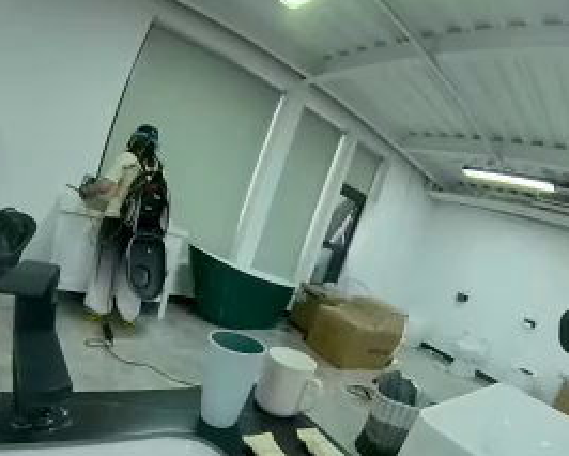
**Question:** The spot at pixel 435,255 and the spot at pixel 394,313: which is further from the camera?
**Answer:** Probably the spot at pixel 435,255.

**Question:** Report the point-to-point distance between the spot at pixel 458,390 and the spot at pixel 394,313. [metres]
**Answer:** Around 1.40 m.

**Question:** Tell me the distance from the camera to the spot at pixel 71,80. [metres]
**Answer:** Looks like 2.50 m.

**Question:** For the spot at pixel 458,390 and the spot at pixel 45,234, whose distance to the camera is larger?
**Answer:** The spot at pixel 458,390, it's more distant.

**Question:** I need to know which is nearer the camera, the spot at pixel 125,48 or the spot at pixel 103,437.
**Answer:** Looks like the spot at pixel 103,437.

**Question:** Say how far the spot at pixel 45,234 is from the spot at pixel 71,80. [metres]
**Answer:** About 1.31 m, straight-line.

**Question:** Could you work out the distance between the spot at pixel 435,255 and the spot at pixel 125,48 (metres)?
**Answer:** Somewhere around 5.10 m.

